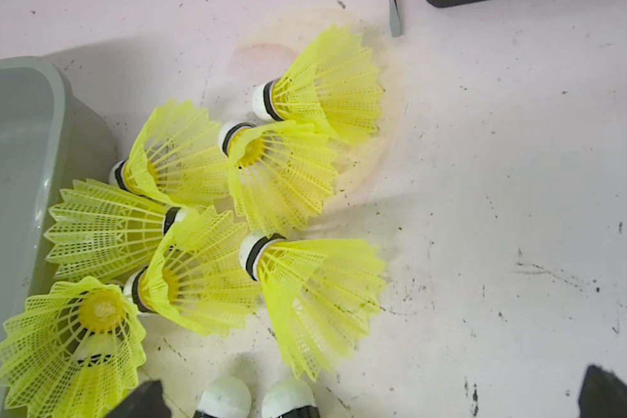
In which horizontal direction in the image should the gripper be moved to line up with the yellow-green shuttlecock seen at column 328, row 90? Left.
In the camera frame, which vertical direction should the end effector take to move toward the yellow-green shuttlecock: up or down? Up.
